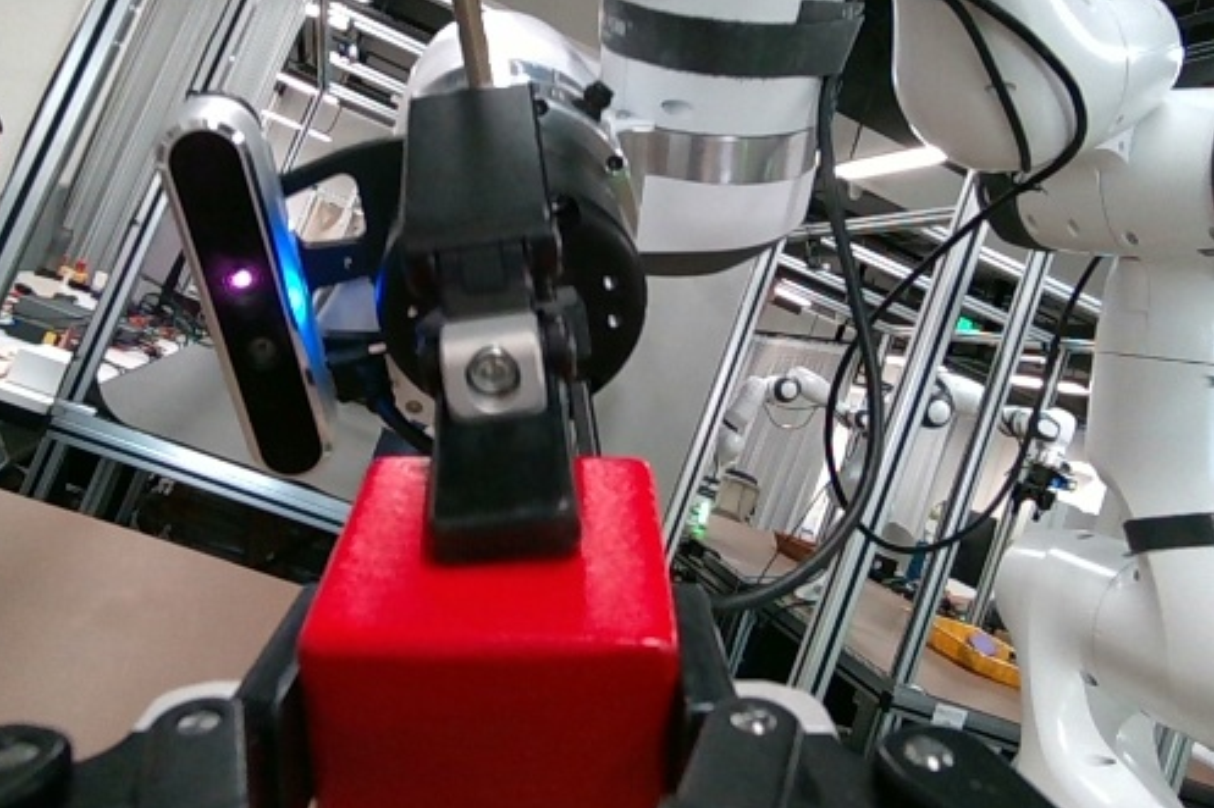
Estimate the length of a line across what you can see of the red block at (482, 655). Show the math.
True size ~ 4.9 cm
Edges: (301, 655), (677, 655)
Size in the image = 677 - 301 = 376 px
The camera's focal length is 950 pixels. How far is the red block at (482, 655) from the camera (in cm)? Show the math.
Depth = focal length * true size / size in the image = 950 * 4.9 / 376 = 12.4 cm
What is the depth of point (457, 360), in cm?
14.8
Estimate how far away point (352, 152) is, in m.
0.249
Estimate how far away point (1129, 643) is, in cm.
62.4
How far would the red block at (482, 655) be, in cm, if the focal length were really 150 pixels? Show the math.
Depth = focal length * true size / size in the image = 150 * 4.9 / 376 = 2.0 cm
